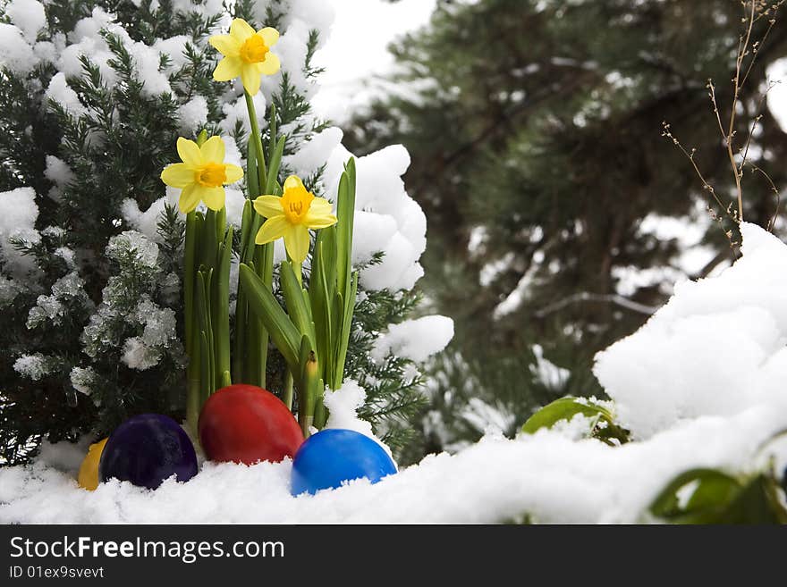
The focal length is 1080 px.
Taking its longest dimension, the easter egg located at (x=338, y=461) measures about 5.1 centimetres.
Measured across, the red egg located at (x=248, y=426) comes to 4.3 centimetres.
Side to side, the width of the purple egg located at (x=148, y=452) is about 4.0 centimetres.
The easter egg located at (x=338, y=461) sits 56.4 centimetres from the camera.
